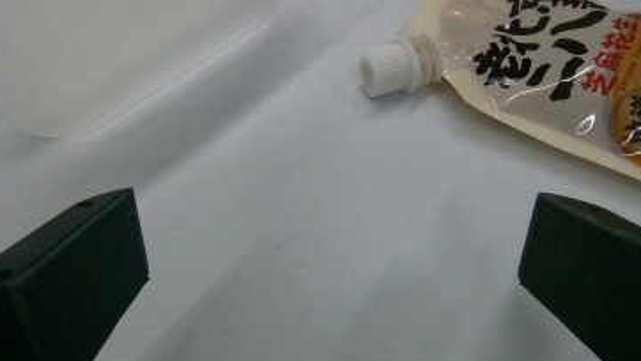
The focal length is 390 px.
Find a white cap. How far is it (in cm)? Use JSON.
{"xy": [390, 64], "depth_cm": 14.1}
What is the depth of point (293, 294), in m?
0.119
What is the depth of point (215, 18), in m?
0.167
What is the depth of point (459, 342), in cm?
10.9
